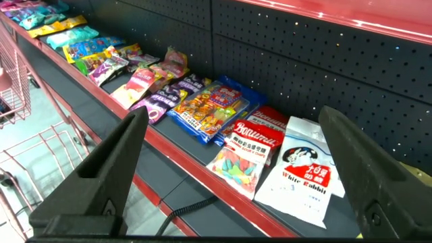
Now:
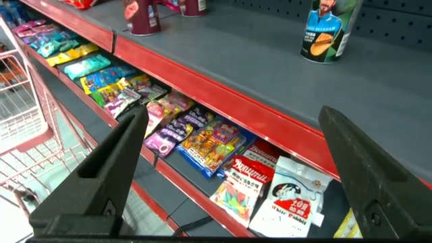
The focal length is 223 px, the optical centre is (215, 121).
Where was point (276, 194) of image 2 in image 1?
[287, 159]
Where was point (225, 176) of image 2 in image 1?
[224, 143]
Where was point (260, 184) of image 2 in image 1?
[267, 148]
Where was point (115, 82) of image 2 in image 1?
[101, 50]
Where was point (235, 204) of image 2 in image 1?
[238, 172]
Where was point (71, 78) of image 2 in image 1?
[54, 48]
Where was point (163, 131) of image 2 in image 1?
[152, 97]
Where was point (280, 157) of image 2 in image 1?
[291, 118]
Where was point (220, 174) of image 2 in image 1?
[219, 141]
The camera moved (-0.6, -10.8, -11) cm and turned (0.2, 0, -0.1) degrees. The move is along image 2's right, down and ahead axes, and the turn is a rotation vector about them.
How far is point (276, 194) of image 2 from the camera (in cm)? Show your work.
Match in image 1: (287, 159)
Lens distortion: small
With the camera's turn undone = (287, 159) rotated by (-0.2, 0, 0.1) degrees = (287, 160)
Disparity in y = 160 - 194 = -34 px
Pixels from centre = 160 - 121 = 39 px
Depth = (focal length * move down - pixels from centre * move ahead) / disparity = (223 * (-10.8) - 39 * (-11)) / (-34) = (-2408.4 - (-429)) / (-34) = -1979.4 / (-34) = 58.2 cm
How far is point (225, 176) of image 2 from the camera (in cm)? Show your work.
Match in image 1: (224, 143)
Lens distortion: small
With the camera's turn undone = (224, 143) rotated by (-0.2, 0, 0.1) degrees = (224, 144)
Disparity in y = 144 - 176 = -32 px
Pixels from centre = 144 - 121 = 23 px
Depth = (focal length * move down - pixels from centre * move ahead) / disparity = (223 * (-10.8) - 23 * (-11)) / (-32) = (-2408.4 - (-253)) / (-32) = -2155.4 / (-32) = 67.4 cm
